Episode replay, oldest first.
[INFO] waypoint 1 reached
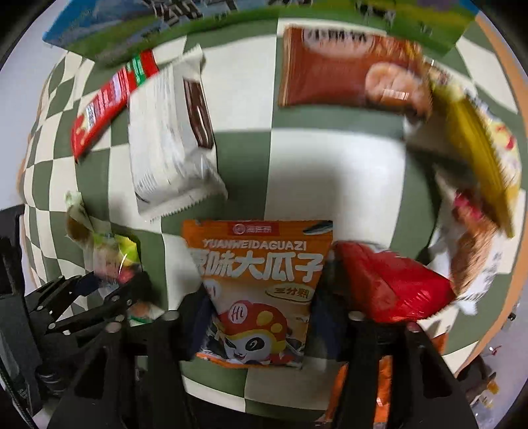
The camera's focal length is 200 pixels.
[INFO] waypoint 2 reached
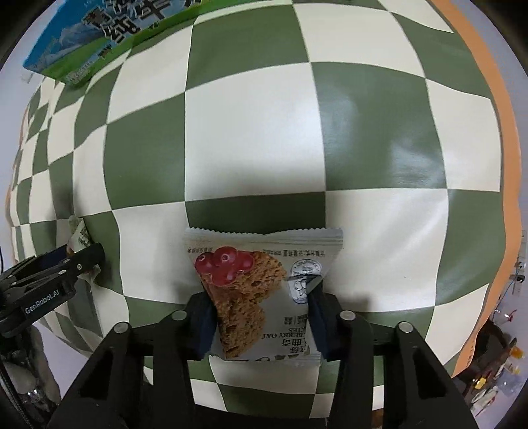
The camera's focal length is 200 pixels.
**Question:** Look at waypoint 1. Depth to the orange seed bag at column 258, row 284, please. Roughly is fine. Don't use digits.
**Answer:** Ninety-one millimetres

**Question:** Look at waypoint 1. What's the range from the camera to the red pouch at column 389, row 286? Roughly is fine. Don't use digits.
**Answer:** Seventy-four millimetres

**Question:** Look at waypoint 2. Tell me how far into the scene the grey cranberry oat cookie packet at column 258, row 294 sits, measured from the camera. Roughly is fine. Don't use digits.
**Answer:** Ninety-three millimetres

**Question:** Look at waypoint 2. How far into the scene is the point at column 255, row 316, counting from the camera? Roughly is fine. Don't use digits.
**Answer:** Ninety-three millimetres

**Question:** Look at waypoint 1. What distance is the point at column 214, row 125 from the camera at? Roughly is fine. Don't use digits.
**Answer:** One hundred fourteen millimetres

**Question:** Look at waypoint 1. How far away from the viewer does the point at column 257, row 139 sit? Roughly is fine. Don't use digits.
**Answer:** One hundred ten millimetres

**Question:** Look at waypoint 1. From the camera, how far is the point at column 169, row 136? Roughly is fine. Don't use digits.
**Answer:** One hundred four millimetres

